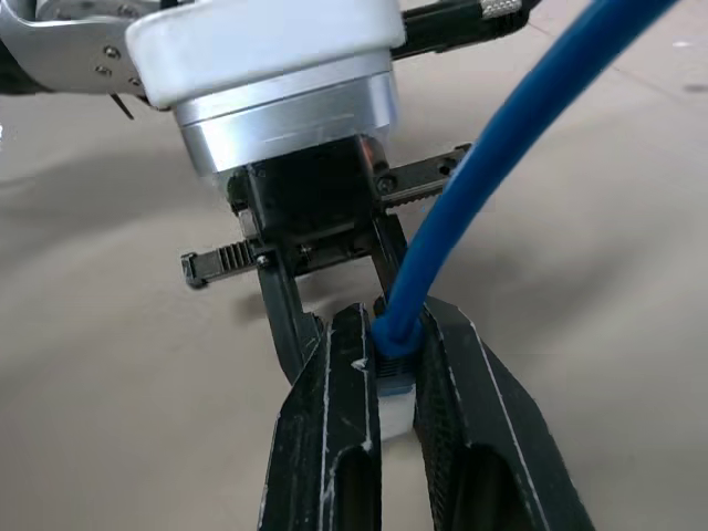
Input: Give me the range from the camera to the spot at [416, 314]. Measure in millimetres.
Output: Roughly 74 mm
Input: So how far away from us is the spot at [620, 490] in this picture in millimetres?
Output: Roughly 119 mm
Input: Using depth, how far is the spot at [334, 372] from the spot at [524, 428] in millimetres?
Output: Roughly 28 mm
Input: Work out how far the spot at [240, 52] is from the camera's viewpoint. Measure in millimetres.
Output: Roughly 84 mm
Input: So which is further, the spot at [524, 428] or the spot at [409, 397]?
Output: The spot at [409, 397]
Input: Check whether the distance from the camera to the spot at [80, 271] is below 500 mm.
Output: Yes
Input: Estimate how far from the lens the spot at [334, 372] is. Measure in millimetres.
Output: Roughly 68 mm
Input: Work out how far the spot at [240, 52] is from the spot at [409, 397]. Measure in millimetres.
Output: Roughly 76 mm
